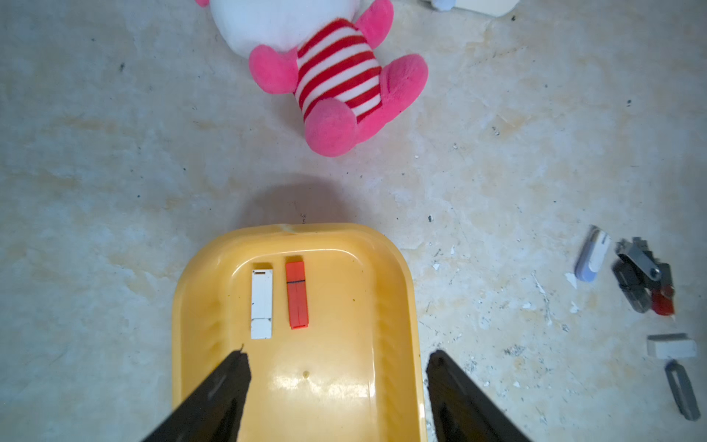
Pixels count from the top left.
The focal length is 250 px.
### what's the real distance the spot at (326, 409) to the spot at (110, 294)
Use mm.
208

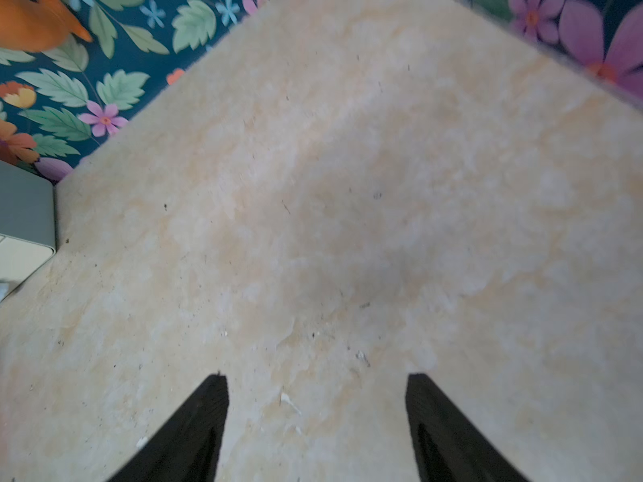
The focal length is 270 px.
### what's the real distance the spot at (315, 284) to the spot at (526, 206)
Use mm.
157

